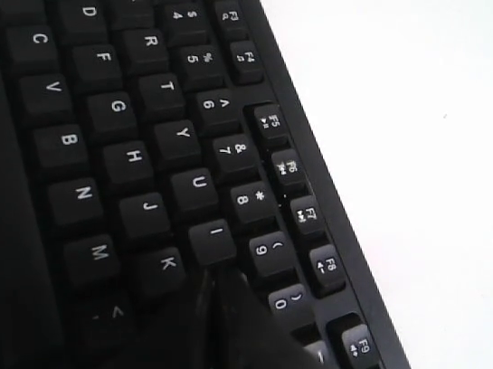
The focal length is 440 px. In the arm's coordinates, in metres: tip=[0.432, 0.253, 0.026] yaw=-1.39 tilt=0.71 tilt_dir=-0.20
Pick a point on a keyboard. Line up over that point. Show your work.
Keyboard: pixel (132, 146)
Where the gripper would land: (191, 325)
Error right in the image ≈ -0.022 m
Error up in the image ≈ 0.058 m
Image right, in the arm's axes = (cos(yaw), sin(yaw)) = (cos(-1.39), sin(-1.39)) = (0.180, -0.984)
Image up, in the arm's axes = (-sin(yaw), cos(yaw)) = (0.984, 0.180)
Move = error right * image right + error up * image up = -0.022 * (0.180, -0.984) + 0.058 * (0.984, 0.180) = (0.053, 0.032) m
Goal = tip + move = (0.432, 0.253) + (0.053, 0.032) = (0.485, 0.285) m
Length of the move = sqrt(0.053^2 + 0.032^2) = 0.062 m
Lined up before the move (within 0.02 m)? 0.062 >= 0.02, so no
